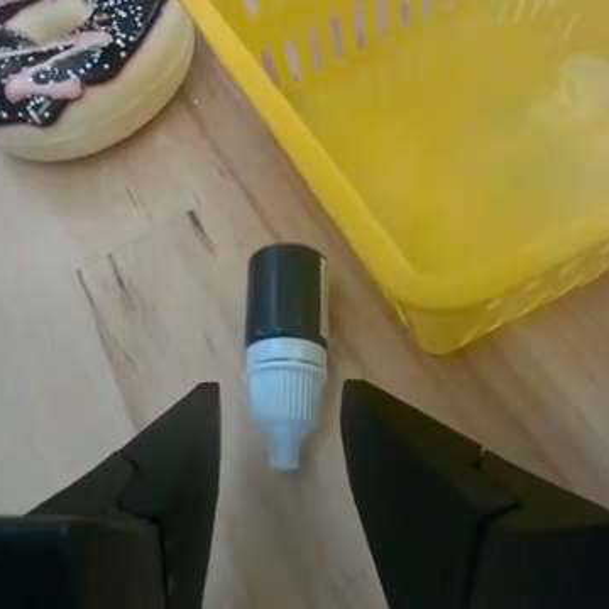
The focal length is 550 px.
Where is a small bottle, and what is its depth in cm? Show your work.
Pixel: (288, 264)
Opposite edges: (286, 244), (286, 469)
Size in the image = 469 - 244 = 225 px
Actual size: about 5.0 cm
Depth = focal length * actual size / size in the image = 550 * 5.0 / 225 = 12.2 cm
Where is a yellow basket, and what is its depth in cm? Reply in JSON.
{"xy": [516, 136], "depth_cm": 14.2}
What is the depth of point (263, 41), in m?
0.15
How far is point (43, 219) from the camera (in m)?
0.17
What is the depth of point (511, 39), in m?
0.16
